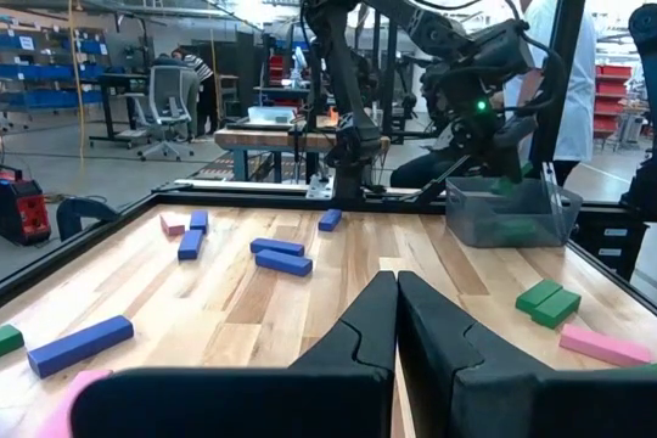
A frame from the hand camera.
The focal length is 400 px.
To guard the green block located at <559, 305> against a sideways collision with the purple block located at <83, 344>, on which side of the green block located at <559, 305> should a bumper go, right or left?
left
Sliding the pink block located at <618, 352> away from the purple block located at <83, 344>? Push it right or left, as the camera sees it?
right
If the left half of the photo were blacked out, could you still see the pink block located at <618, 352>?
yes
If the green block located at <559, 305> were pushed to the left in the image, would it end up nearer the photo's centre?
yes
